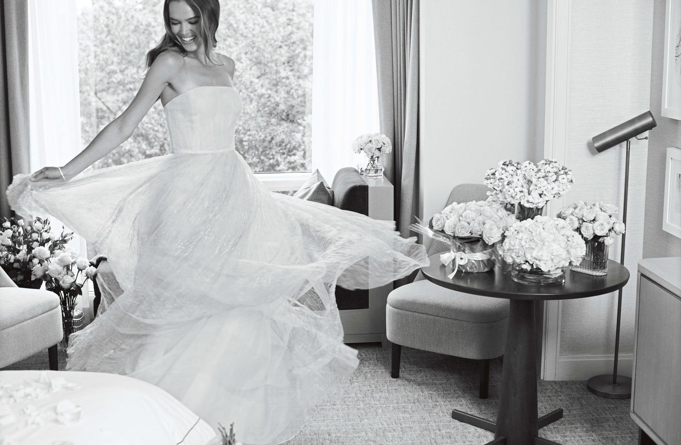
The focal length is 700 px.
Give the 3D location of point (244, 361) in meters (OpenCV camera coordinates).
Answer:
(-0.33, 0.47, 2.40)

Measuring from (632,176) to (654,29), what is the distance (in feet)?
2.25

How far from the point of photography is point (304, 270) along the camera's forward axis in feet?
7.45

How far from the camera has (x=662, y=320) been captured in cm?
246

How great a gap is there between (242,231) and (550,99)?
1.75 m

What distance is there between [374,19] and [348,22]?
257mm

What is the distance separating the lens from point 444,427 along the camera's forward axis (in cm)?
309

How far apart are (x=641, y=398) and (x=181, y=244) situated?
1775 millimetres

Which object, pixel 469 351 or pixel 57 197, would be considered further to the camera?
pixel 469 351

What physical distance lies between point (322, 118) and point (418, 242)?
113 cm

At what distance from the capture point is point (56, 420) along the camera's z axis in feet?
4.82

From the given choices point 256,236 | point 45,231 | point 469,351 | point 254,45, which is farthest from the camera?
point 254,45

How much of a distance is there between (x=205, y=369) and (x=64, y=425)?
0.93 meters

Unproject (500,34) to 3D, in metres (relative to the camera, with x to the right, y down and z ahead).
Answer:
(0.86, -1.01, 3.77)

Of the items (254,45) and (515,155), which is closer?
(515,155)

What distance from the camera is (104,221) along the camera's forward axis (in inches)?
96.0

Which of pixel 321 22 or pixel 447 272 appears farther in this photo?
pixel 321 22

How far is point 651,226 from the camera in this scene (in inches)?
131

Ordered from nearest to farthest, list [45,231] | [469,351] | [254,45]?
[469,351], [45,231], [254,45]

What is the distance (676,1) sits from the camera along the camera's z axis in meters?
2.94

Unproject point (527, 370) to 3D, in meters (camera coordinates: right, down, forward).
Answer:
(0.75, 0.59, 2.80)

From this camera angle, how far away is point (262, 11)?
4859mm

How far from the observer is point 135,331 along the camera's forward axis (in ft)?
7.71
